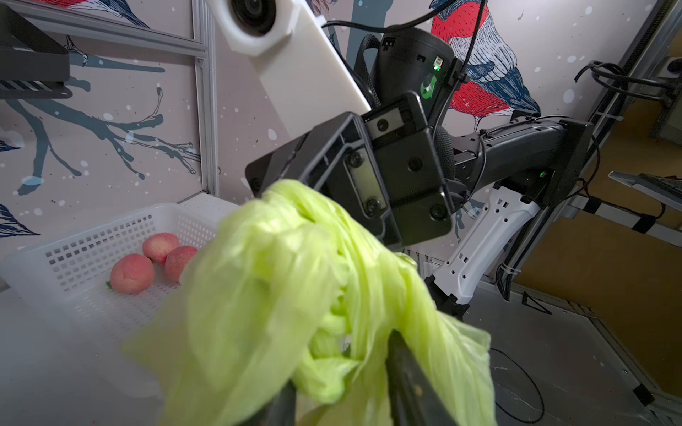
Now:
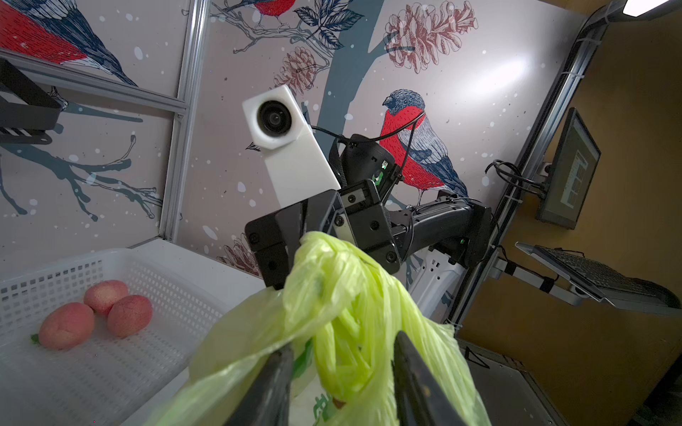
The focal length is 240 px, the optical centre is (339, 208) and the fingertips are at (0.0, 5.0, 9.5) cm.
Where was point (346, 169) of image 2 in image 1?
[379, 83]
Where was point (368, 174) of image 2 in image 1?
[413, 83]
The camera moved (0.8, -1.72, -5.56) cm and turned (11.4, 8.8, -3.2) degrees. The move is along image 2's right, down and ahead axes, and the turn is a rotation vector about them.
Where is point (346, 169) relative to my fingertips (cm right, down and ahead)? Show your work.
Same point in image 1: (379, 83)
Lens distortion: small, but non-square pixels can throw off triangulation
Depth ≈ 25.8 cm
Right of the camera ≈ 0.8 cm
Down from the camera ≈ -3.9 cm
Offset = (right, down, depth) - fingertips = (0.8, -3.9, 25.8) - (0.0, 5.0, 9.5) = (0.8, -8.9, 16.3) cm
Would the fingertips close on that exact spot? no
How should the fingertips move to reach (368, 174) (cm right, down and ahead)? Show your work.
Same point in image 1: (413, 83)
Lens distortion: small, but non-square pixels can throw off triangulation
Depth ≈ 25.0 cm
Right of the camera ≈ 3.1 cm
Down from the camera ≈ -3.3 cm
Offset = (right, down, depth) - fingertips = (3.1, -3.3, 25.0) - (0.0, 5.0, 9.5) = (3.1, -8.3, 15.5) cm
Would the fingertips close on that exact spot? no
